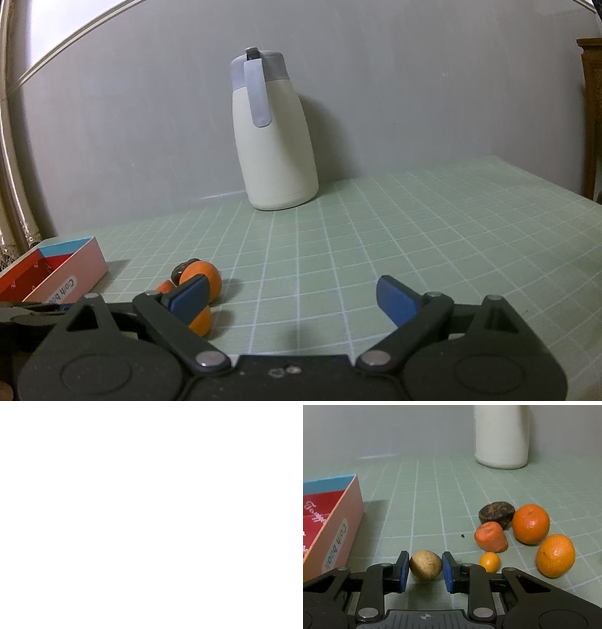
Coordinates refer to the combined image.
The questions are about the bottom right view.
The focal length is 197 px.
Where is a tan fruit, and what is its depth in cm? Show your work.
Pixel: (425, 565)
Edges: (425, 550), (425, 581)
Size in pixels = 581 − 550 = 31 px
Real size ≈ 2.4 cm
Depth = focal length × real size / size in pixels = 197 × 2.4 / 31 = 15.3 cm
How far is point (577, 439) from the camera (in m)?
0.464
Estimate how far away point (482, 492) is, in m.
0.310
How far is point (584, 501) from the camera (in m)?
0.258
